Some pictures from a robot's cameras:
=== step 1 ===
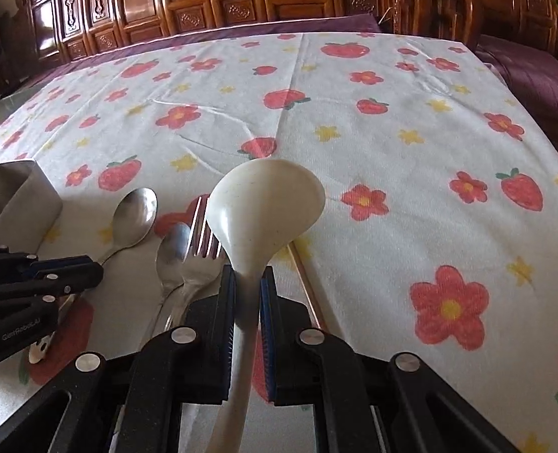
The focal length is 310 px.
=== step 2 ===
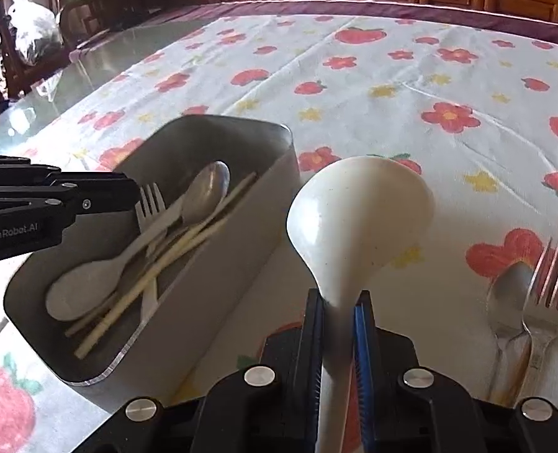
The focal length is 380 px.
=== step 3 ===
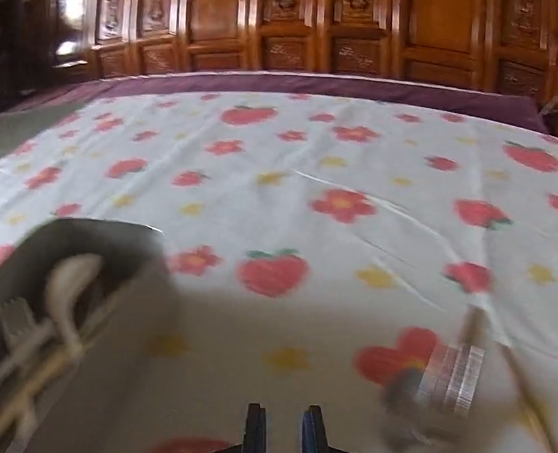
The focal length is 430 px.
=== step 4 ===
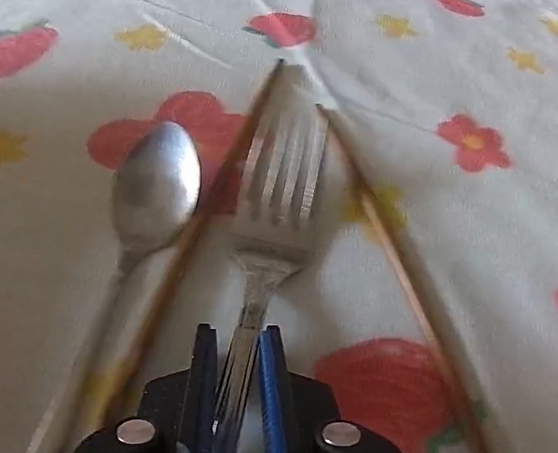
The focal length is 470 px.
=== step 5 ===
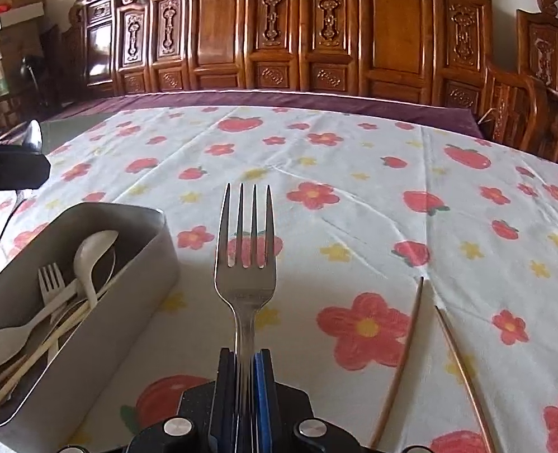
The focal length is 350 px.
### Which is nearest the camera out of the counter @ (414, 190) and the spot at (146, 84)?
The counter @ (414, 190).

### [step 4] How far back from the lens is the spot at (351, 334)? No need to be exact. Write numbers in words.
Fourteen centimetres.

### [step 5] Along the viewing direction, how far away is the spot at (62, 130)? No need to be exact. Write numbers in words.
Seventy-four centimetres.

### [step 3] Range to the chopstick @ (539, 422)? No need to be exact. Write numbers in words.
Eighteen centimetres.

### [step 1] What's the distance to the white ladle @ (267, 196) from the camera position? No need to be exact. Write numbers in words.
Thirteen centimetres.

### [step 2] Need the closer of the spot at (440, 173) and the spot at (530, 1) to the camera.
The spot at (440, 173).

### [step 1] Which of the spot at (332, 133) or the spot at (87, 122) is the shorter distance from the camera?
The spot at (332, 133).

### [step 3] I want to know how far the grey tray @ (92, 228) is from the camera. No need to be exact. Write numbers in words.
Twenty-eight centimetres.

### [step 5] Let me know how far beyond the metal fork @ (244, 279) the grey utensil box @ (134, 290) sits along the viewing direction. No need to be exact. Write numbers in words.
Seven centimetres.

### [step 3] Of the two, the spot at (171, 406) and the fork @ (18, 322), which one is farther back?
The fork @ (18, 322).

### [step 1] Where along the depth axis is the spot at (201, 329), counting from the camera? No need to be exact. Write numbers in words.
Nine centimetres.

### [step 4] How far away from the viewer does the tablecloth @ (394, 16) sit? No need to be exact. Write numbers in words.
Twenty-five centimetres.

